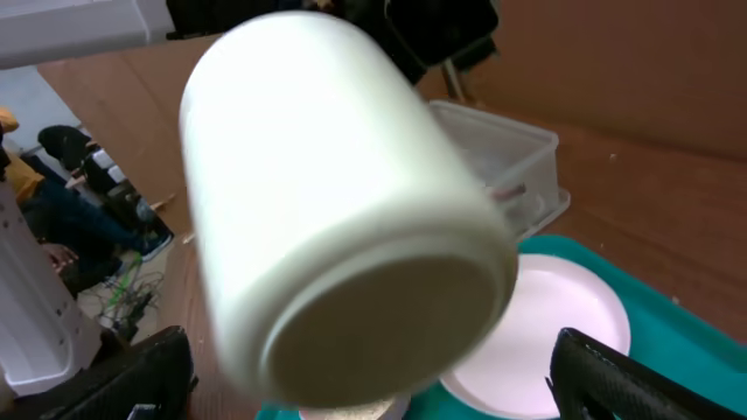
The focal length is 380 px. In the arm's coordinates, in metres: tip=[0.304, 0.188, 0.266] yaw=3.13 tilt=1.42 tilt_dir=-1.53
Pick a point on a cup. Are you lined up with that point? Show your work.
Cup: pixel (340, 235)
Where the gripper would land if it went straight down: (369, 347)
Offset right in the picture ≈ 0.012 m, ignoring height (the point only appears left of the landing spot because of the viewpoint)
Offset up in the picture ≈ -0.014 m, ignoring height (the point only appears above the landing spot because of the viewpoint)
Picture right, in the arm's axes = (cos(yaw), sin(yaw)) = (cos(3.13), sin(3.13)) = (-1.000, 0.012)
Picture up, in the arm's axes = (-sin(yaw), cos(yaw)) = (-0.012, -1.000)
Move = offset right × picture right + offset up × picture up = 0.012 × (-1.000, 0.012) + (-0.014) × (-0.012, -1.000) = (-0.012, 0.014) m
Goal = tip + move = (0.304, 0.188) + (-0.012, 0.014) = (0.292, 0.202) m
Length of the move = √((-0.012)² + 0.014²) = 0.018 m
Lined up (within 0.02 m)? 0.018 < 0.02, so yes
